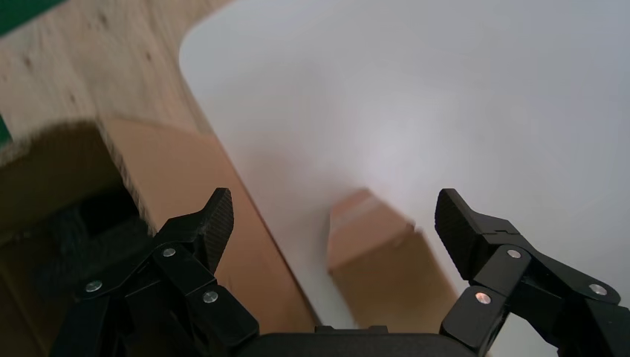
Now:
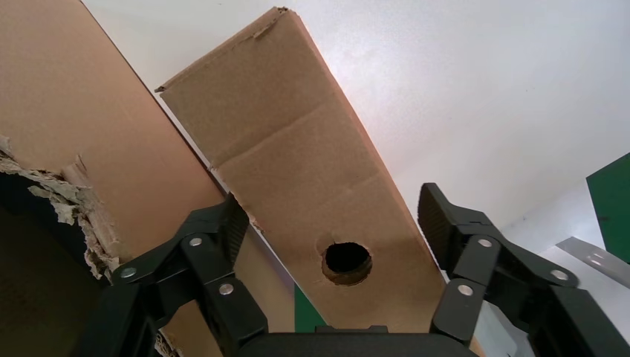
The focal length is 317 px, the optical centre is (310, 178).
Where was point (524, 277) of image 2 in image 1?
on the gripper
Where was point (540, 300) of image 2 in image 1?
on the gripper
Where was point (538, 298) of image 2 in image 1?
on the gripper
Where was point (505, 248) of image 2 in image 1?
on the gripper
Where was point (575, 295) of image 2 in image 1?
on the gripper
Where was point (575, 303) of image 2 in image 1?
on the gripper
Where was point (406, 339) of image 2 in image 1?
on the gripper
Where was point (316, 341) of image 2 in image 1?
on the gripper
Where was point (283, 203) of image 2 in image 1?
out of view
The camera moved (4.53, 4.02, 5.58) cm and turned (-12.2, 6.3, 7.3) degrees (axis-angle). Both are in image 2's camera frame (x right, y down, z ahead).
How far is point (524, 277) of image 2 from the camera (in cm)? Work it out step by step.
In image 1: it moves with the camera, so can't triangulate
Depth ≈ 10.3 cm
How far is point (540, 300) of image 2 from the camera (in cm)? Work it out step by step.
In image 1: it moves with the camera, so can't triangulate
Depth ≈ 9.8 cm
